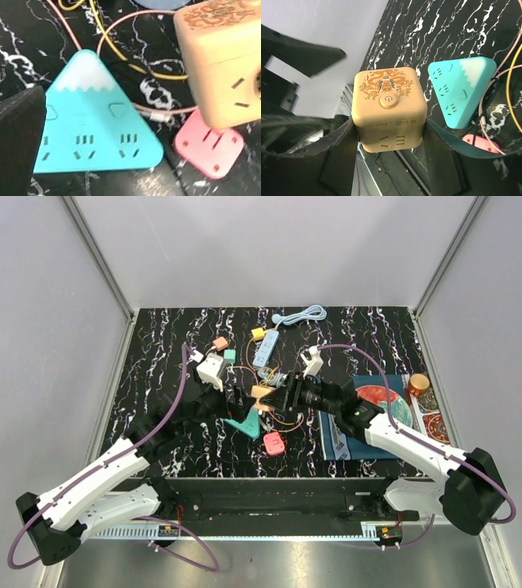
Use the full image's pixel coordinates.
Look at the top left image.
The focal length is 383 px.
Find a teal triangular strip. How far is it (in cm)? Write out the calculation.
Position in the image: (96, 122)
Opposite edges: (93, 51), (99, 171)
Span in the image = √((99 - 93)² + (171 - 51)²) = 120 px
True span ≈ 11.4 cm
Distance = focal length · true span / span in the image = 383 · 11.4 / 120 = 36.4 cm
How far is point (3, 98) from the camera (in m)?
0.396
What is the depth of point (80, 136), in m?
0.360
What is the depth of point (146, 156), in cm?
36.8
